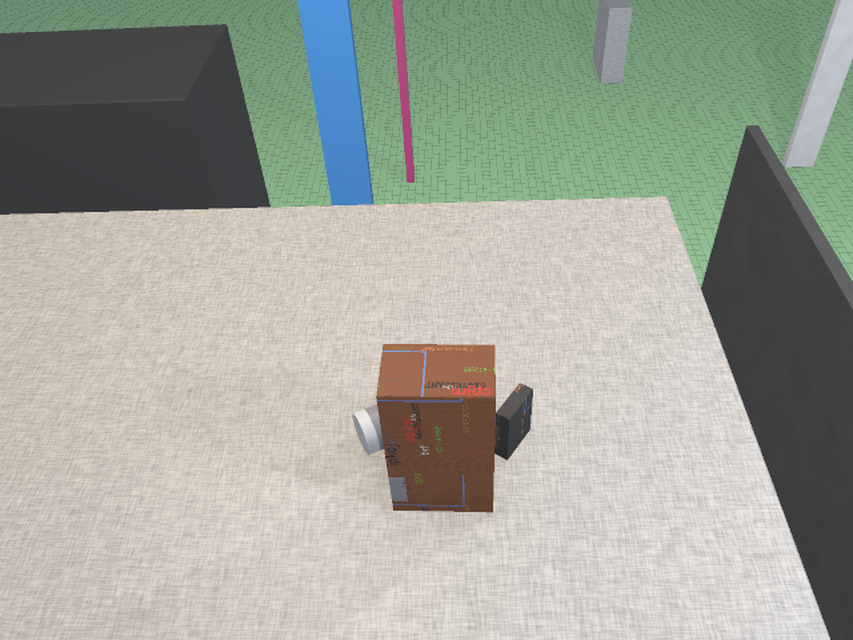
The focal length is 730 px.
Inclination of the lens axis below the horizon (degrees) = 44
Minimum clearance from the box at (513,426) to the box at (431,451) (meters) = 0.01
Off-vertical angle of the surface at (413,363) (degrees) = 90
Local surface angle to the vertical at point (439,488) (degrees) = 0
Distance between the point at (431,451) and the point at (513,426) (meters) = 0.14
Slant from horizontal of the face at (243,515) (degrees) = 0
